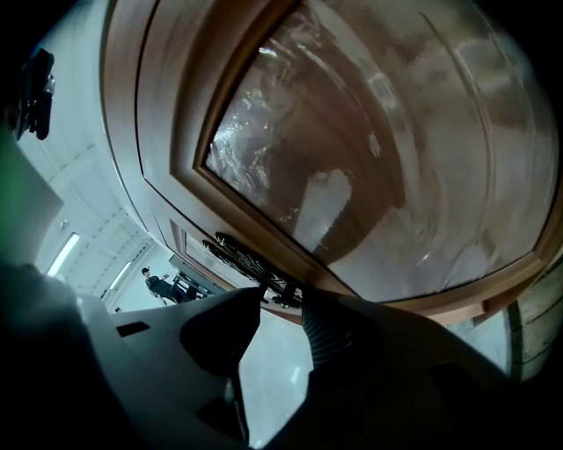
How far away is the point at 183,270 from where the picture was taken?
2.548ft

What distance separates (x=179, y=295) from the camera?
167.9cm

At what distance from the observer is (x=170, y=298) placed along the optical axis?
1581 mm
